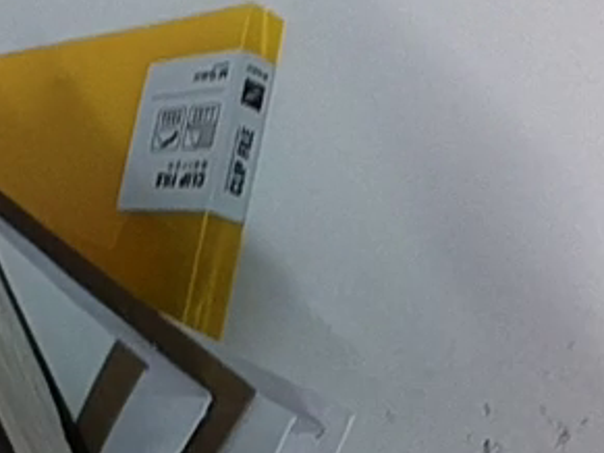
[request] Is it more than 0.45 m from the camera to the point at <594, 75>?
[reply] No.
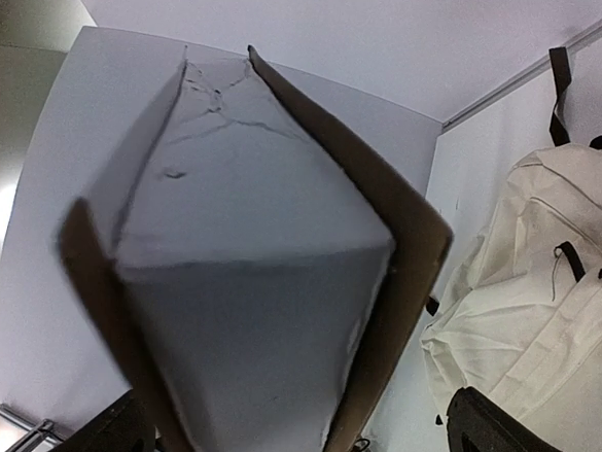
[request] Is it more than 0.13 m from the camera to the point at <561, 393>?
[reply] Yes.
